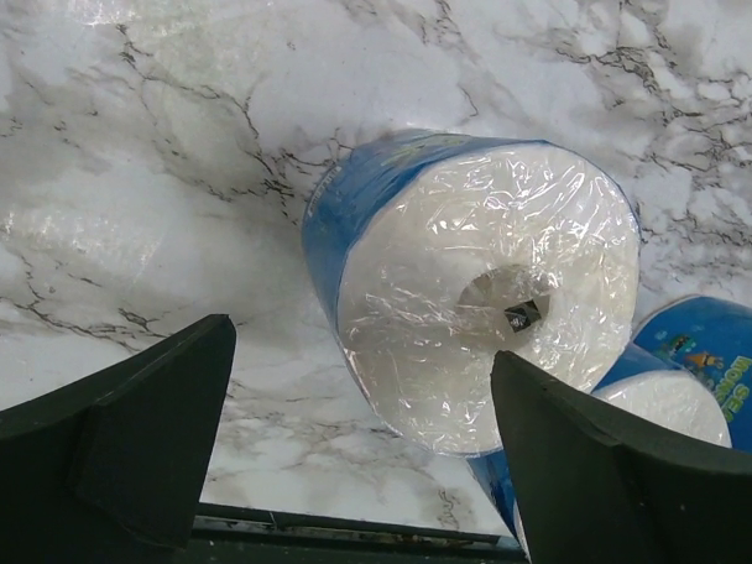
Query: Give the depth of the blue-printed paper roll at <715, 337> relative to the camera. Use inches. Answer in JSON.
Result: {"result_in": 10.9}
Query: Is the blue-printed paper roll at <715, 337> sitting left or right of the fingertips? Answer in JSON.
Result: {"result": "right"}
